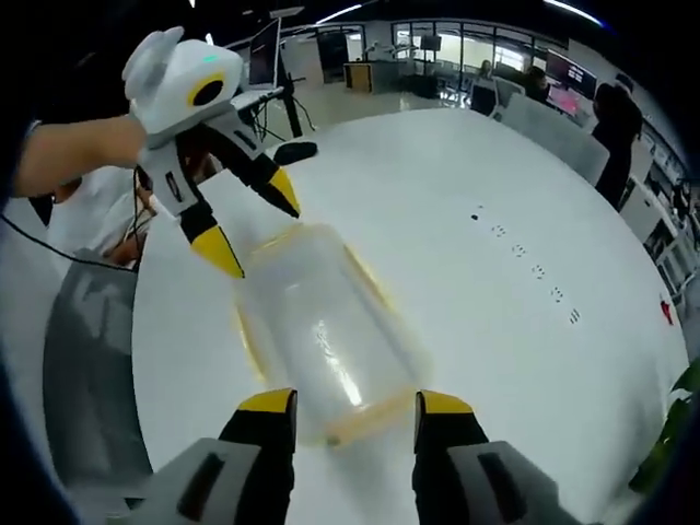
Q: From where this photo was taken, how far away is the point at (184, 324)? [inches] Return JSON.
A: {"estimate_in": 10.1}
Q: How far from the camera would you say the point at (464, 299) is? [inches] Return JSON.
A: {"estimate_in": 9.2}
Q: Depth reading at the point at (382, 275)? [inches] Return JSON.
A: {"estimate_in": 10.4}
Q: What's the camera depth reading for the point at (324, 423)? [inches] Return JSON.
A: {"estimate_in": 7.2}
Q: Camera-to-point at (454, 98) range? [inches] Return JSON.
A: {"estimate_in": 111.6}
